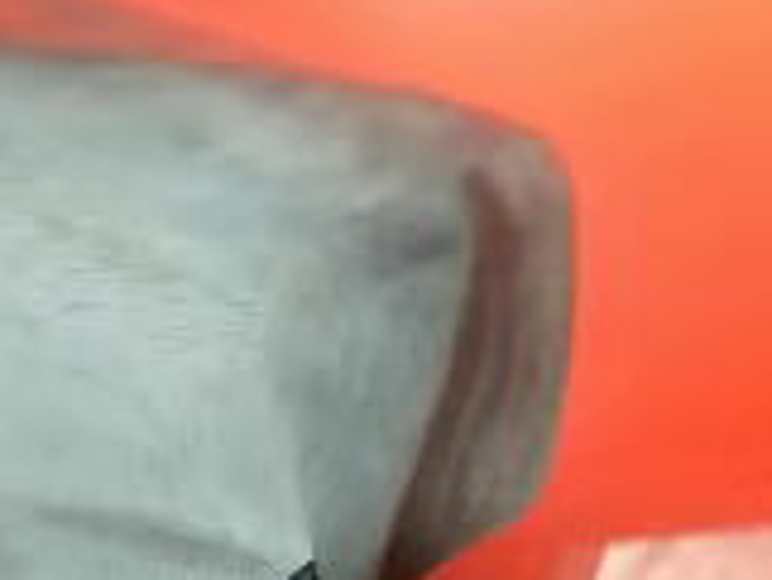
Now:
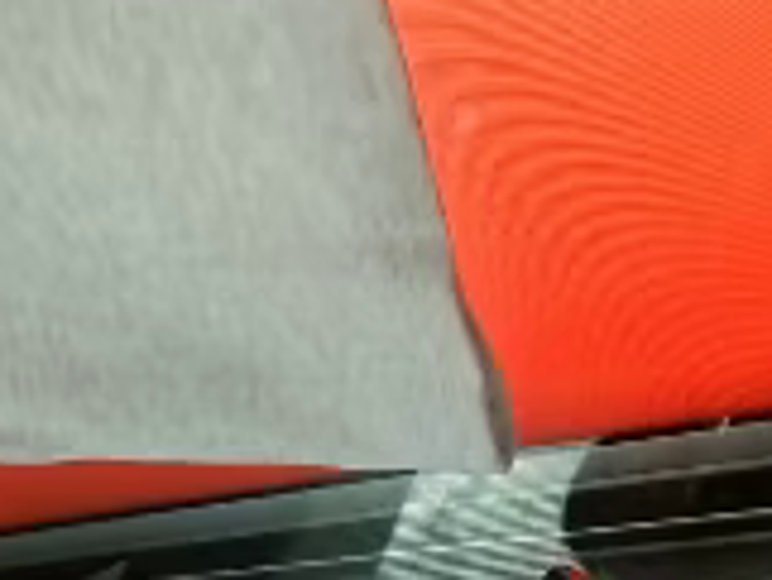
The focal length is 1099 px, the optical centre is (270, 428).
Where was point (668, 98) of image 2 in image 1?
out of view
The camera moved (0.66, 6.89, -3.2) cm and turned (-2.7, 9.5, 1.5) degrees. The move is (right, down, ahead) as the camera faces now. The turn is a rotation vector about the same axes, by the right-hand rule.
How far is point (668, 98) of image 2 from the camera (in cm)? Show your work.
Match in image 1: out of view, so can't triangulate
Depth ~ 19.7 cm
